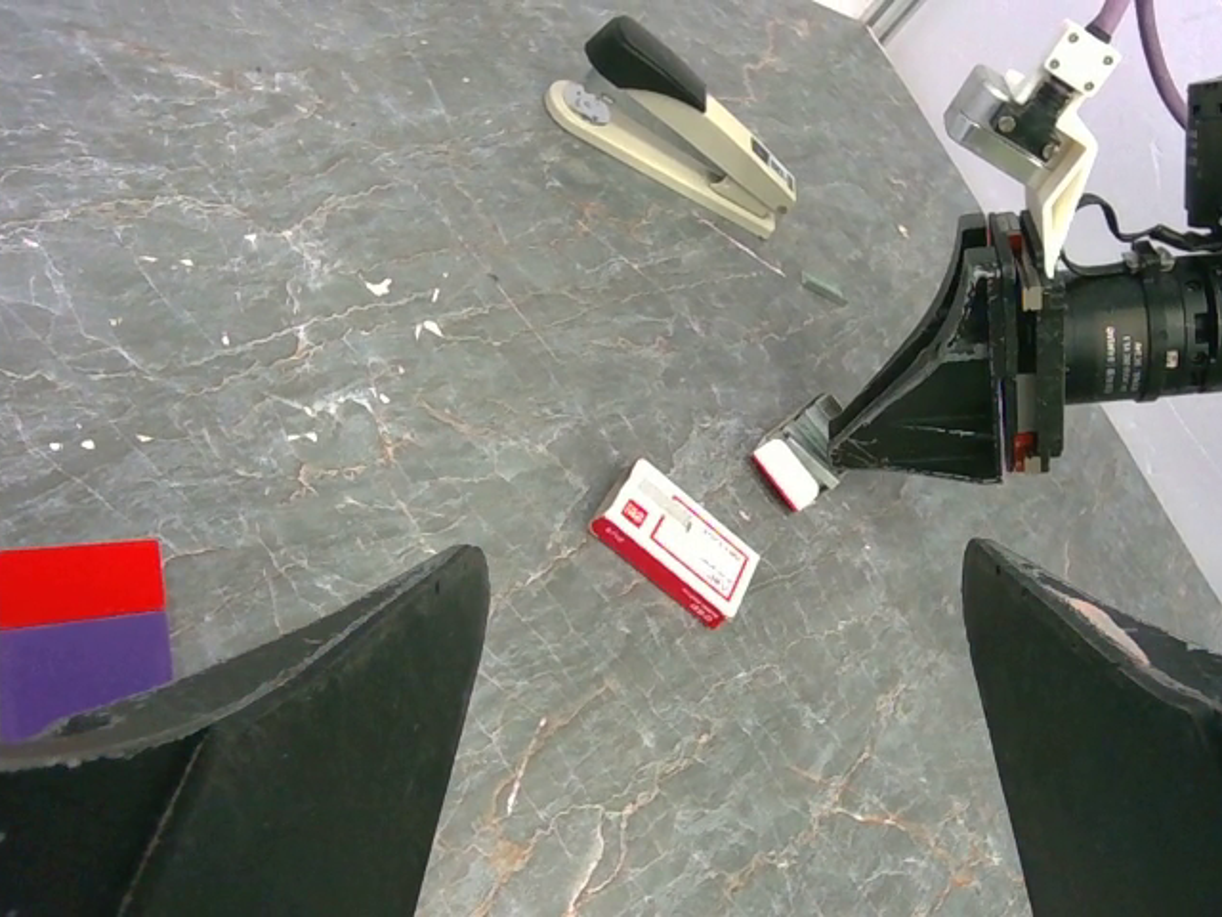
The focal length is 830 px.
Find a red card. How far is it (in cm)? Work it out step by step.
Location: (63, 583)
Endpoints: (75, 545), (80, 619)
Span in the image = √((80 − 75)² + (619 − 545)²) = 74 px
Real span ≈ 1.8 cm
Depth = focal length × real span ÷ span in the image = 830 × 1.8 ÷ 74 = 20.2 cm
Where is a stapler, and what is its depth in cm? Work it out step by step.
Location: (644, 113)
Endpoints: (590, 66), (776, 221)
Span in the image = √((776 − 590)² + (221 − 66)²) = 242 px
Real span ≈ 14.3 cm
Depth = focal length × real span ÷ span in the image = 830 × 14.3 ÷ 242 = 49.0 cm
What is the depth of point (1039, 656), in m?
0.113
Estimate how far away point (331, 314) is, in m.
0.306
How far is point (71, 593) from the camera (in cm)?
19.2
